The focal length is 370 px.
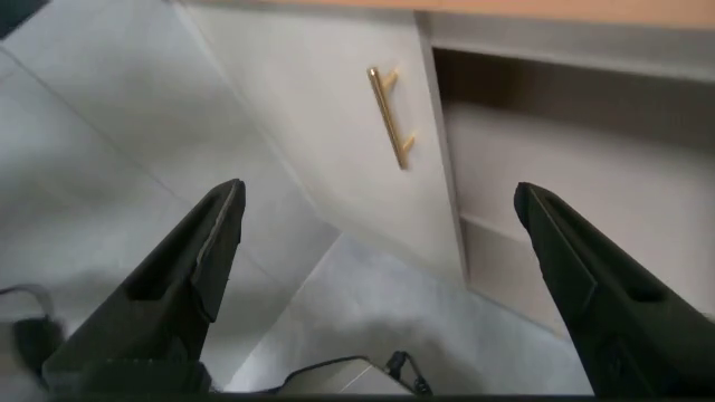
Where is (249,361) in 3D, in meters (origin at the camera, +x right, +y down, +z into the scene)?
(-0.301, 0.439, 1.002)

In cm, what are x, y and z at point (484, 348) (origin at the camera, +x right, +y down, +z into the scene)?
(28.2, 33.5, 83.0)

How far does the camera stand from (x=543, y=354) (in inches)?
31.05

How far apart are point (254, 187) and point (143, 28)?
0.359 m

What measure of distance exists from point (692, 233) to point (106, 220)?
83.9 centimetres

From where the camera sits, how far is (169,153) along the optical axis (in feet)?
1.964

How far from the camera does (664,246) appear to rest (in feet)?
1.517

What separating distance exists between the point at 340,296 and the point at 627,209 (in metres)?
0.708

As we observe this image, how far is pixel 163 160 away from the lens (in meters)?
0.599

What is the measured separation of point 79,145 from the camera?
0.500 meters

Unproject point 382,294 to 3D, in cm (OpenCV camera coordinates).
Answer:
(6.2, 24.8, 97.9)

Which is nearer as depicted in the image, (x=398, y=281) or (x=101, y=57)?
(x=101, y=57)

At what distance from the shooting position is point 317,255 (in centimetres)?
103.1

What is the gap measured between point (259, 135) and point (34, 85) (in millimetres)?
352

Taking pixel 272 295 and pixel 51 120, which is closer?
pixel 51 120

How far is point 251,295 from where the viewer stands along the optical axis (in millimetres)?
902

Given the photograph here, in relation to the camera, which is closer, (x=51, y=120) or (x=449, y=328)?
(x=51, y=120)

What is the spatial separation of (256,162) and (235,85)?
0.176 metres

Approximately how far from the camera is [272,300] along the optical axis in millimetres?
965

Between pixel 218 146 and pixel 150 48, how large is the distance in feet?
0.626

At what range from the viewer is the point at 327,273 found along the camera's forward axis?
3.480ft
